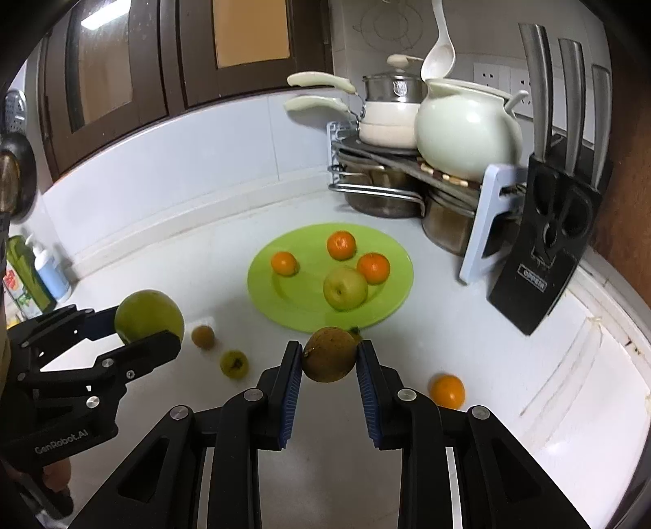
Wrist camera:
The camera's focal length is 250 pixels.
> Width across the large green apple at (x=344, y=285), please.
Maybe 4.8 cm.
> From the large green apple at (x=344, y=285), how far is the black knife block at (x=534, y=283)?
Close to 22.4 cm.
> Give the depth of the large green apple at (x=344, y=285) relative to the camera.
Close to 26.6 cm.
